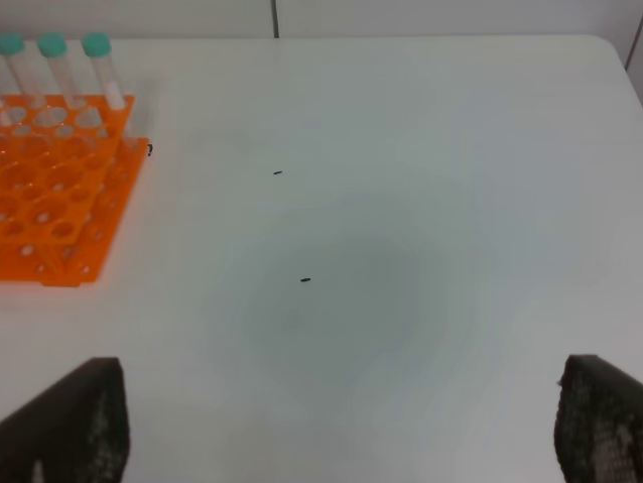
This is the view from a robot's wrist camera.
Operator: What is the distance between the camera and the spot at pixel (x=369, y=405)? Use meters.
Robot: 0.388
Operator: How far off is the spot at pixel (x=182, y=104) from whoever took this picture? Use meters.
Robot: 0.616
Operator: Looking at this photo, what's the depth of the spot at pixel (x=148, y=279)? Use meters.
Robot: 0.468
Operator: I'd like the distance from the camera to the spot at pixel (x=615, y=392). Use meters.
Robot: 0.100
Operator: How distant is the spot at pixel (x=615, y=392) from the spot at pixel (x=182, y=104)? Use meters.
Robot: 0.573
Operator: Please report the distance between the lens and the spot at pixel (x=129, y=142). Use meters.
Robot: 0.539
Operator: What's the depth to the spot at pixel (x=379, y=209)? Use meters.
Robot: 0.503
